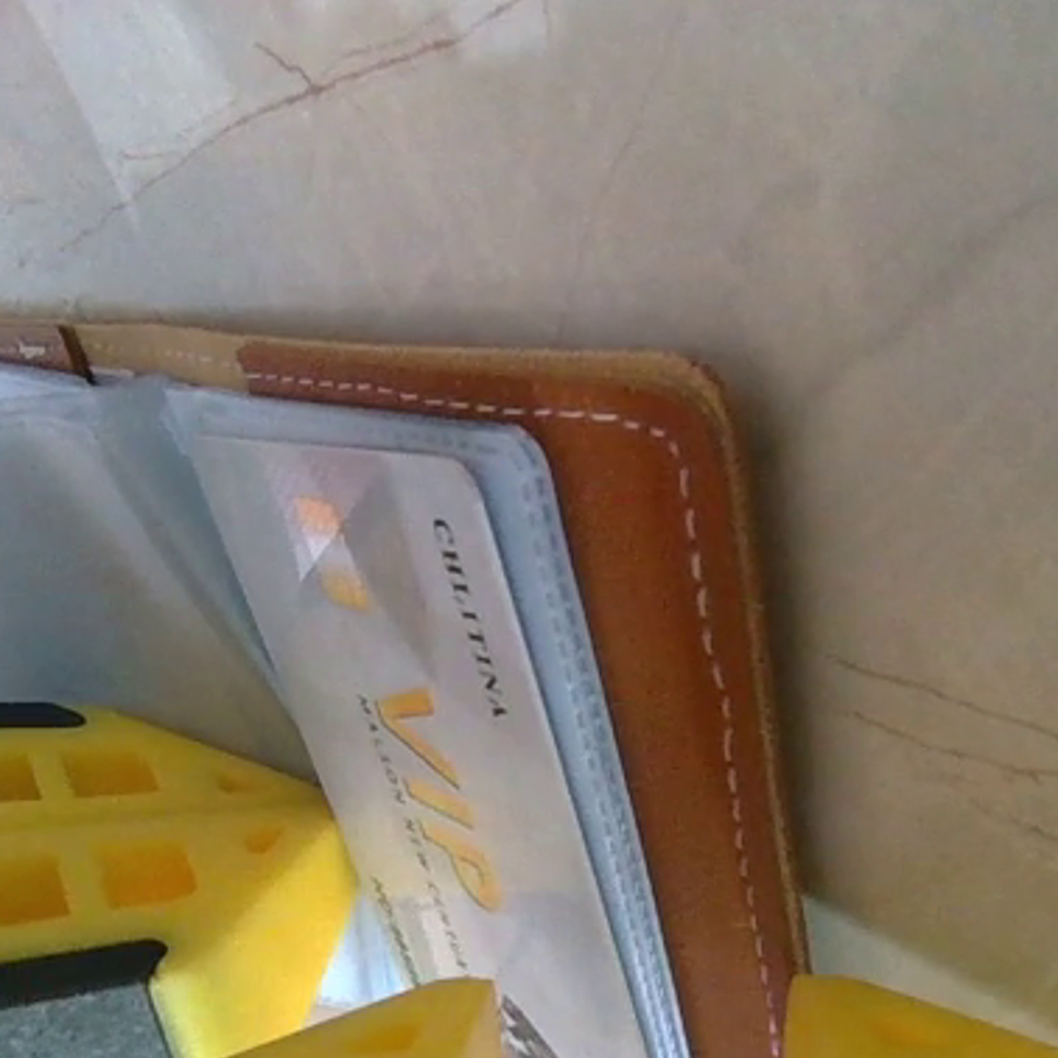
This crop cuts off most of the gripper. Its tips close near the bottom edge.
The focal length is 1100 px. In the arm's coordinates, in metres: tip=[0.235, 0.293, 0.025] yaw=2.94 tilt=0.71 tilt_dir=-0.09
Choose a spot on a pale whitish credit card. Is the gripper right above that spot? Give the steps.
Pale whitish credit card: at (396, 642)
Where the gripper would land: (683, 991)
Gap right in the image: about -0.032 m
Gap up in the image: about 0.025 m
Image right, in the arm's axes = (cos(yaw), sin(yaw)) = (cos(2.94), sin(2.94)) = (-0.980, 0.200)
Image up, in the arm's axes = (-sin(yaw), cos(yaw)) = (-0.200, -0.980)
Move = gap right * image right + gap up * image up = -0.032 * (-0.980, 0.200) + 0.025 * (-0.200, -0.980) = (0.026, -0.031) m
New position = tip + move = (0.235, 0.293) + (0.026, -0.031) = (0.261, 0.262) m
Distance to move = sqrt(0.026^2 + (-0.031)^2) = 0.040 m
Lined up (within 0.02 m)? 0.040 >= 0.02, so no
